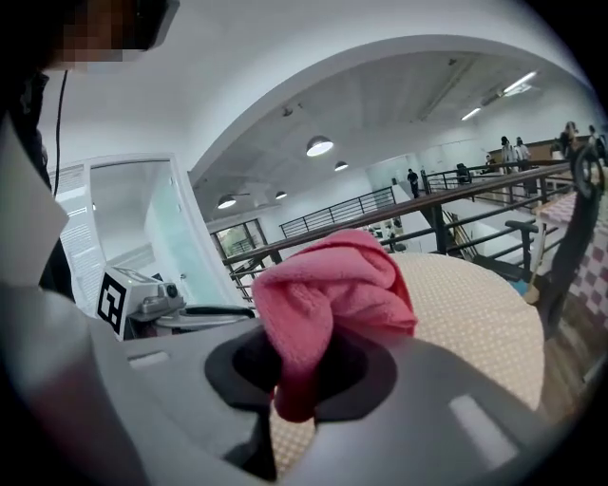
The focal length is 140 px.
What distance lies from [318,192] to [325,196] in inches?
15.13

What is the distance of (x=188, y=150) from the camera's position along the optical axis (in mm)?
1370

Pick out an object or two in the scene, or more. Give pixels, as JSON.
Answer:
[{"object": "bunched pink terry cloth", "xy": [333, 285]}]

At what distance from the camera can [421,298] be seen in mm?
401

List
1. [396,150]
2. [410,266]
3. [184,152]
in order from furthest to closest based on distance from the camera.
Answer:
[396,150]
[184,152]
[410,266]

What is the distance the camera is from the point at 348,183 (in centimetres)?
637.4

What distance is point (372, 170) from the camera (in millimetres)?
6061

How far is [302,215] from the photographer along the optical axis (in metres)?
7.514

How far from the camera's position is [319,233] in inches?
45.30

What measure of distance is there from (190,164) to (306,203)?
6.135m

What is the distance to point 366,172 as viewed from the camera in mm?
6169

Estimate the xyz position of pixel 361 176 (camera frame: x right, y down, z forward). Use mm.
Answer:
(2658, -3143, 6108)

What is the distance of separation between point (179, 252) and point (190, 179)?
1017 mm

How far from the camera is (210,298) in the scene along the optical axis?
1.665m

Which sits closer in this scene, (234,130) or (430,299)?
(430,299)

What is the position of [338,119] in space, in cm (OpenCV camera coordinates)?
(110.7, -404.4, 375.2)

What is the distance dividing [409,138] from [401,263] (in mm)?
7119

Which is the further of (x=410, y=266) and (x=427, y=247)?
(x=427, y=247)
